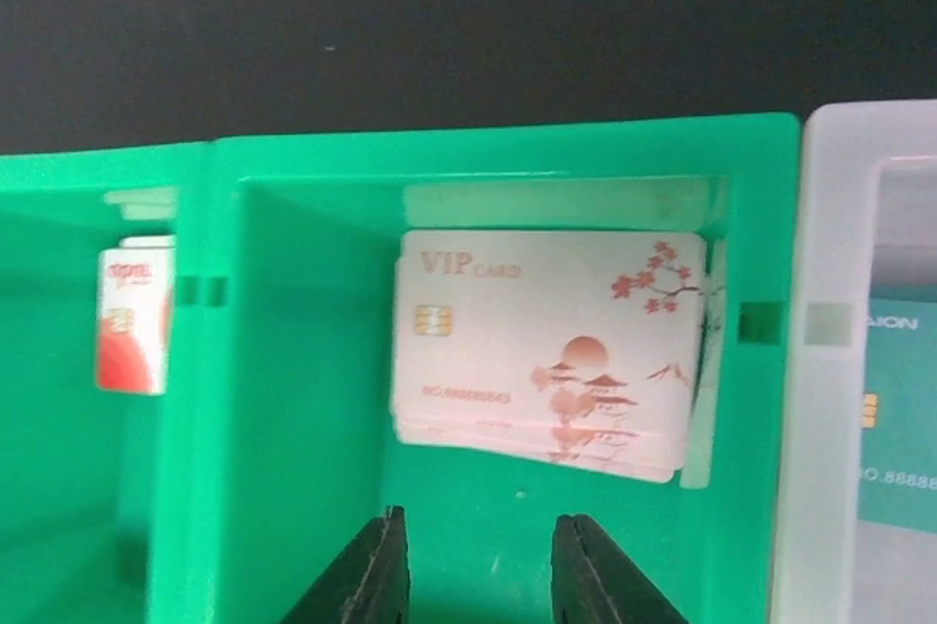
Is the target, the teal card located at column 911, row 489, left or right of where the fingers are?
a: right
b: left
a
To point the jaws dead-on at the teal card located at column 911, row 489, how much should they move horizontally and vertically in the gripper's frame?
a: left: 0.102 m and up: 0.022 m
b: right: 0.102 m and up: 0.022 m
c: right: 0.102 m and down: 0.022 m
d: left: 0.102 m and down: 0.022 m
c
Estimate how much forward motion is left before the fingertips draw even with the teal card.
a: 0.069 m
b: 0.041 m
b
